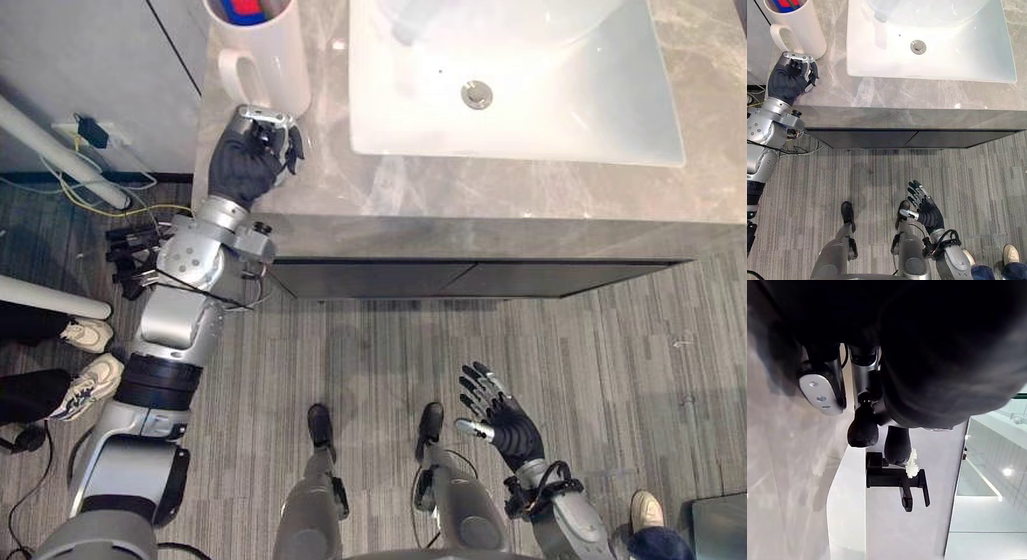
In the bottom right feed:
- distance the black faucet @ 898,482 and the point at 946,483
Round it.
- 17 cm.
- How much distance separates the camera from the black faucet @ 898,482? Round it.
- 53 cm.
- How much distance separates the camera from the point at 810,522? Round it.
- 11 cm.
